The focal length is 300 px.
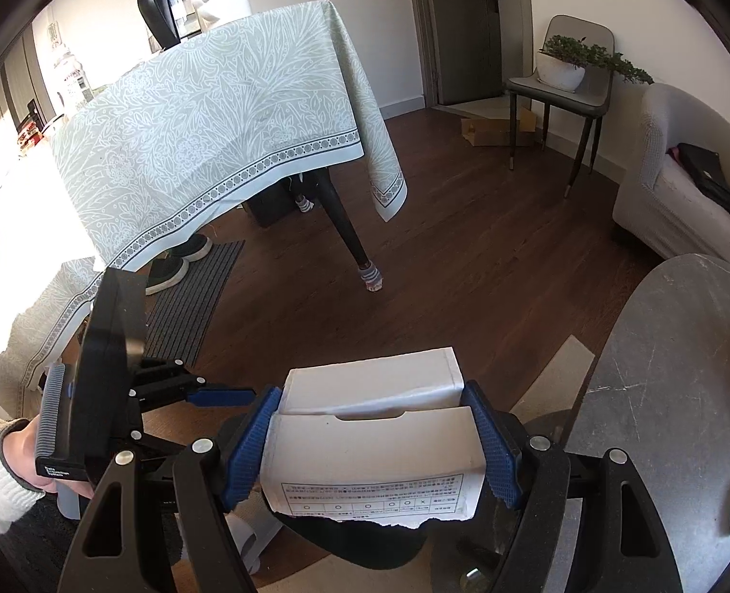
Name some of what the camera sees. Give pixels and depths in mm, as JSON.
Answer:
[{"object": "white box", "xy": [376, 439], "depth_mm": 91}]

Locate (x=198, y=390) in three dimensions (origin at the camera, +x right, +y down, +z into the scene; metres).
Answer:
(-0.127, 0.070, 0.190)

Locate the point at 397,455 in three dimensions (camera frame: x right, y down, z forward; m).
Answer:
(0.010, 0.051, 0.085)

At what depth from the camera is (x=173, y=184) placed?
33.2 cm

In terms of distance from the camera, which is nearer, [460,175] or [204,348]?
[204,348]

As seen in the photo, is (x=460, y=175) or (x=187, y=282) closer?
(x=187, y=282)

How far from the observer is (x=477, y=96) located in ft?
6.342

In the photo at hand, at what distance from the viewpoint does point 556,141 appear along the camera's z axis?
120.8 centimetres

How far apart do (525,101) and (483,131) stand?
39.8 centimetres

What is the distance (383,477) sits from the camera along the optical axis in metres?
0.079

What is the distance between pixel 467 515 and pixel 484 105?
249.4 centimetres

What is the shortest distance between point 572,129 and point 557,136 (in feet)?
0.347

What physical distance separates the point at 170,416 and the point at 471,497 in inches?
35.95

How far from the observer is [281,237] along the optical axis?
1082 mm

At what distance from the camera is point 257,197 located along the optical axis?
3.402 ft

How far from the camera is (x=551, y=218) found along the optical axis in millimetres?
910

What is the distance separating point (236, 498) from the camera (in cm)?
6.3
